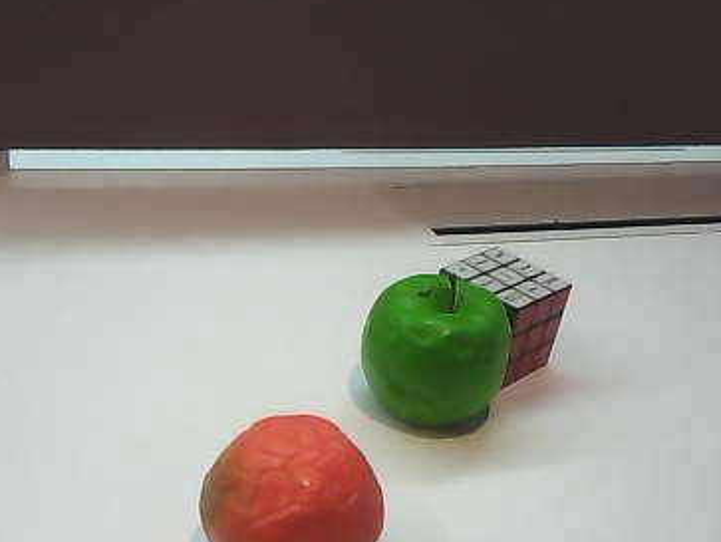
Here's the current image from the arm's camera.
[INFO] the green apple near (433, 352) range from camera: 45 centimetres
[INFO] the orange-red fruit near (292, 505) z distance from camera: 33 centimetres
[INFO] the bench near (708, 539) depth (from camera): 44 centimetres
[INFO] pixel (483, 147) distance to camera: 84 centimetres
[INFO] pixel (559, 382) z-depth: 55 centimetres
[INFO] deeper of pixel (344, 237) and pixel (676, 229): pixel (676, 229)
